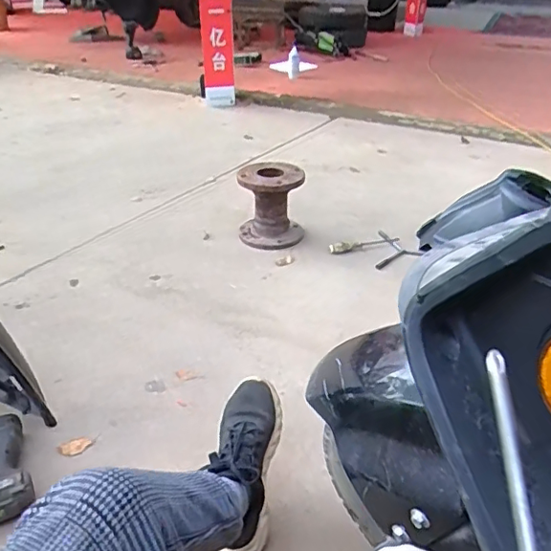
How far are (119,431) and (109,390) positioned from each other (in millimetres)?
115

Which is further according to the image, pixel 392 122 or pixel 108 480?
pixel 392 122

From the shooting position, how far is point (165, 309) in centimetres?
129.7

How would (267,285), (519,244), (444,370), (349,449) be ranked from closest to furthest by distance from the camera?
(519,244) → (444,370) → (349,449) → (267,285)

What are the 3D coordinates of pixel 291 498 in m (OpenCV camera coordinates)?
(0.025, 0.358, 0.873)

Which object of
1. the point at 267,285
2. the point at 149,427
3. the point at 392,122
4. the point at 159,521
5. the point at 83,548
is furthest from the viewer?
the point at 392,122

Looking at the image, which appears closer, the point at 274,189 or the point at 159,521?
the point at 159,521

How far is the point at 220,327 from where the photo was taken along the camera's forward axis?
120.8cm

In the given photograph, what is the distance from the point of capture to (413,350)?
27.7 centimetres

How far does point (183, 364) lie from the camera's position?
1.118 metres

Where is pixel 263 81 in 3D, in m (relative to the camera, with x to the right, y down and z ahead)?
(-0.059, -0.956, 2.687)

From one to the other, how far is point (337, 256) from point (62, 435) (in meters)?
0.797

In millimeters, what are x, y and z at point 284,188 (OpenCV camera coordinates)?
(23, -220, 1385)

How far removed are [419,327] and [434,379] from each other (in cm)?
2.7

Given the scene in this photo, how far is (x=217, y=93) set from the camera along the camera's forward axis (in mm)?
2359

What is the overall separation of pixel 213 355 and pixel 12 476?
17.13 inches

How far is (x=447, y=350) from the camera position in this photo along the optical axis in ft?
0.910

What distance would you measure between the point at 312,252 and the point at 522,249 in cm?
128.1

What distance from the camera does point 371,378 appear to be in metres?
0.602

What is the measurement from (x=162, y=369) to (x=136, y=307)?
253mm

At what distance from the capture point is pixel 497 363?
0.700 feet

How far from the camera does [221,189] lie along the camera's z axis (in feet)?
5.818
